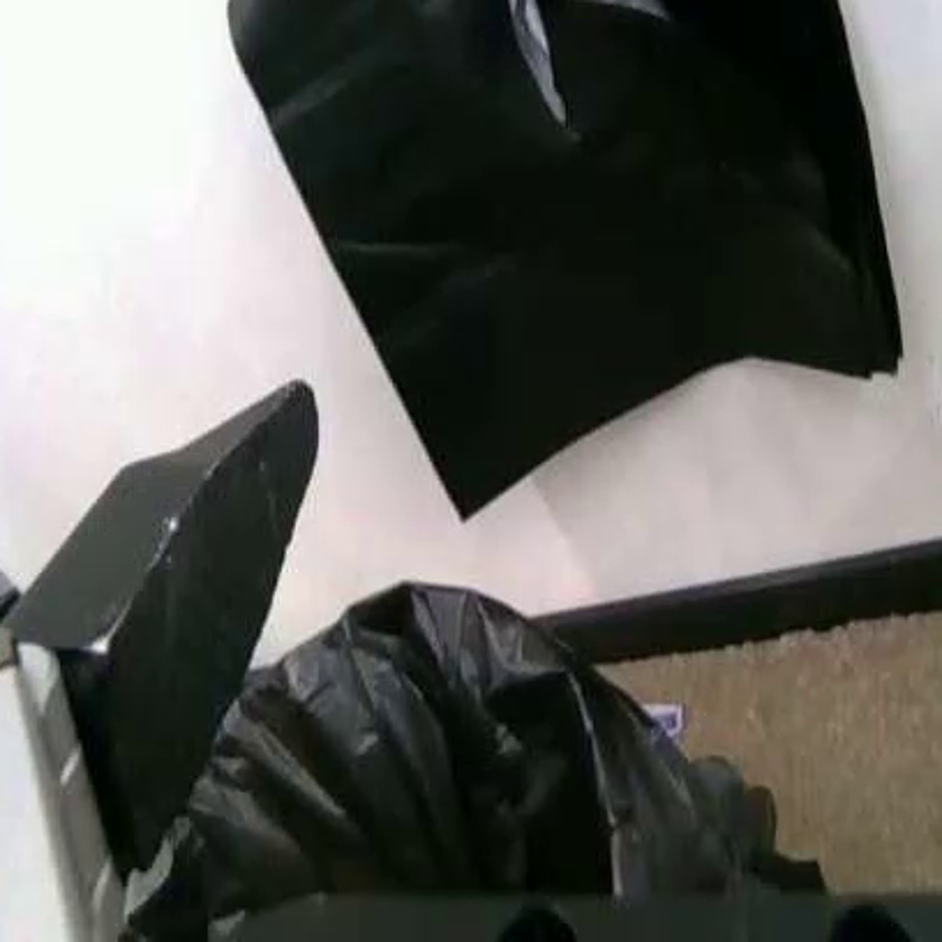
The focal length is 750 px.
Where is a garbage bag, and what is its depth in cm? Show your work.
Location: (659, 190)
Edges: (306, 198), (839, 17)
Size in the image = √((839 − 306)² + (198 − 17)²) = 563 px
Real size ≈ 28.3 cm
Distance = focal length × real size ÷ size in the image = 750 × 28.3 ÷ 563 = 37.7 cm
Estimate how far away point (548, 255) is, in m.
0.446
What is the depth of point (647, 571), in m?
0.628
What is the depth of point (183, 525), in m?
0.083
